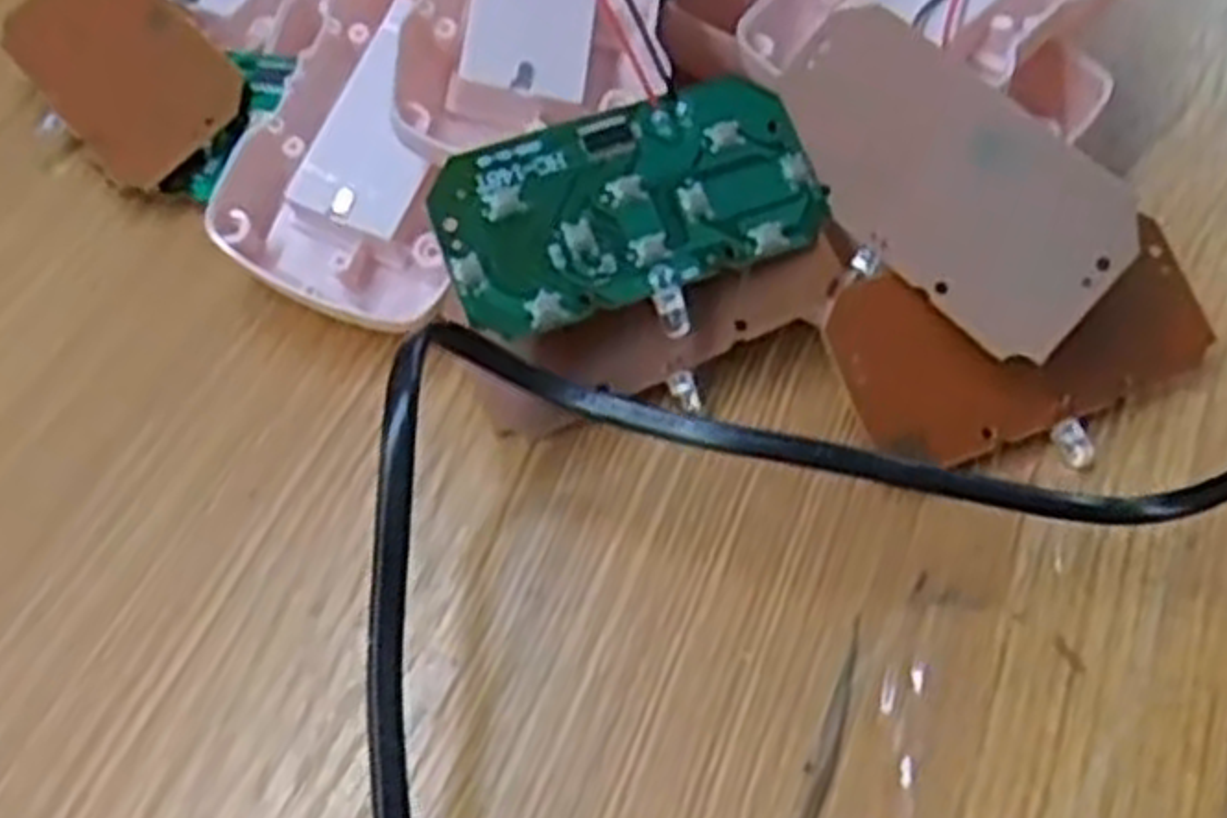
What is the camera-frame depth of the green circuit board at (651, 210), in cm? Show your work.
Edges: (444, 264), (801, 147)
True span across the view ~ 7.2 cm
Span in the image = sqrt((801 - 444)**2 + (264 - 147)**2) = 376 px
Focal length ~ 1330 px
Distance from the camera = focal length * true span / span in the image = 1330 * 7.2 / 376 = 25.5 cm
